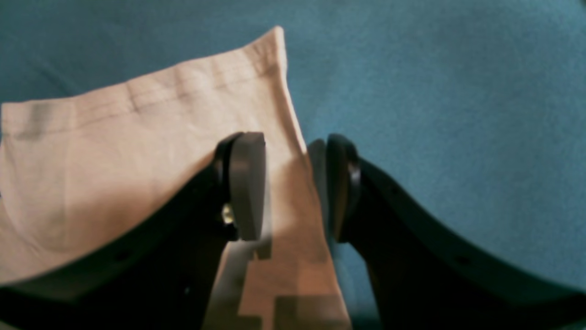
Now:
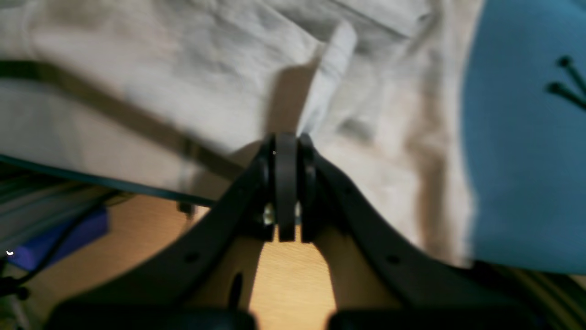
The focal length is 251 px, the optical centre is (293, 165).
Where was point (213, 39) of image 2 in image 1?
out of view
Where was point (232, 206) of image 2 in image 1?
on the gripper
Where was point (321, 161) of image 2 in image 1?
on the gripper
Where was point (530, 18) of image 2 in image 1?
out of view
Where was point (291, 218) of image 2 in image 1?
on the gripper
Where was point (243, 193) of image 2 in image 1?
on the gripper
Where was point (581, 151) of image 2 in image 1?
out of view
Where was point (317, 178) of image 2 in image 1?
on the gripper
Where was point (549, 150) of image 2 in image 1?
out of view
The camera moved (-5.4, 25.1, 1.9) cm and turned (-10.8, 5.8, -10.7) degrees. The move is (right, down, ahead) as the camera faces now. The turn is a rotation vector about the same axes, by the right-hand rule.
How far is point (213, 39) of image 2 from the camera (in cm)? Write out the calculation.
In image 1: out of view, so can't triangulate
Depth by eye ≈ 12.7 cm
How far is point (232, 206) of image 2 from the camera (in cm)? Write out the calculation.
In image 1: it moves with the camera, so can't triangulate
Depth by eye ≈ 7.6 cm
